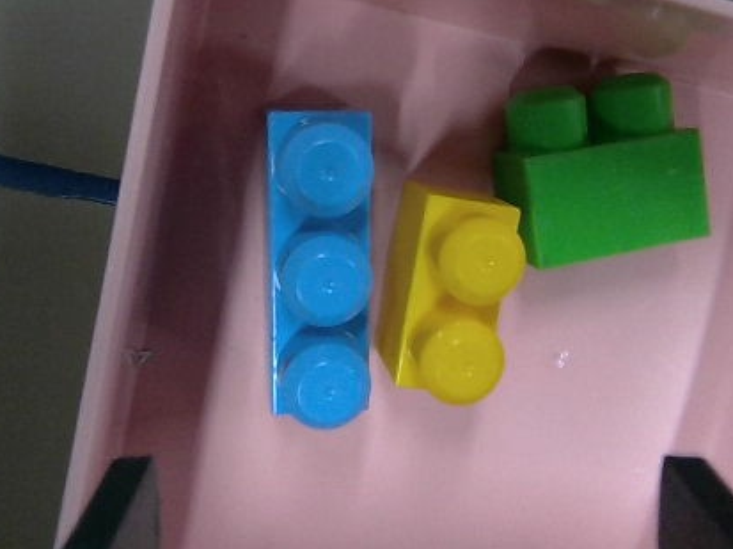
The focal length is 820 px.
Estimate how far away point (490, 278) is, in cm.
25.5
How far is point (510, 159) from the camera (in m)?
0.279
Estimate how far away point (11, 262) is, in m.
0.304
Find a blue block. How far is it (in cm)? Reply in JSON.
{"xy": [320, 151], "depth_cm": 24.1}
